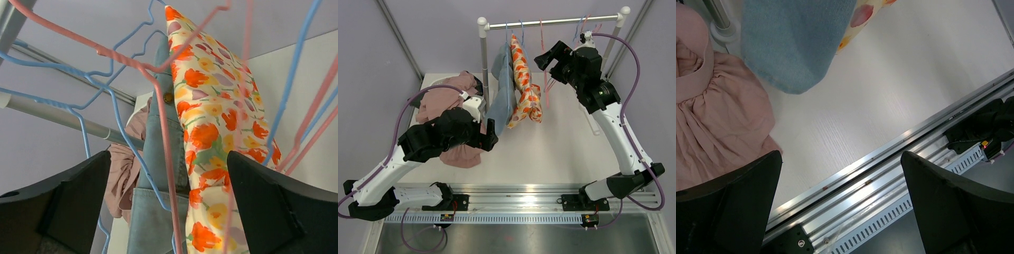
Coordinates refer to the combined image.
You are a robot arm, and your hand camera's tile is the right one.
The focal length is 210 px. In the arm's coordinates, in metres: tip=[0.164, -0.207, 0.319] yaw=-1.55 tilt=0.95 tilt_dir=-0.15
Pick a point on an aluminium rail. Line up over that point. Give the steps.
Aluminium rail: pixel (887, 169)
Where the gripper would land: (812, 146)
Gap right in the image ≈ 0.176 m
Gap up in the image ≈ -0.053 m
Image right, in the arm's axes = (cos(yaw), sin(yaw)) = (cos(-1.55), sin(-1.55)) = (0.021, -1.000)
Image up, in the arm's axes = (-sin(yaw), cos(yaw)) = (1.000, 0.021)
Move = gap right × image right + gap up × image up = 0.176 × (0.021, -1.000) + (-0.053) × (1.000, 0.021) = (-0.049, -0.177) m
Target = tip + move = (0.164, -0.207) + (-0.049, -0.177) = (0.115, -0.384) m
Length of the move = √((-0.049)² + (-0.177)²) = 0.184 m
Lined up before the move (within 0.02 m)? 0.184 ≥ 0.02, so no
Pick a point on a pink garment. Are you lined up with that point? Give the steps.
Pink garment: pixel (713, 116)
Where the gripper would land: (812, 146)
Gap right in the image ≈ -0.152 m
Gap up in the image ≈ 0.045 m
Image right, in the arm's axes = (cos(yaw), sin(yaw)) = (cos(-1.55), sin(-1.55)) = (0.021, -1.000)
Image up, in the arm's axes = (-sin(yaw), cos(yaw)) = (1.000, 0.021)
Move = gap right × image right + gap up × image up = -0.152 × (0.021, -1.000) + 0.045 × (1.000, 0.021) = (0.042, 0.153) m
Target = tip + move = (0.164, -0.207) + (0.042, 0.153) = (0.206, -0.054) m
Length of the move = √(0.042² + 0.153²) = 0.159 m
Lined up (within 0.02 m)? 0.159 ≥ 0.02, so no
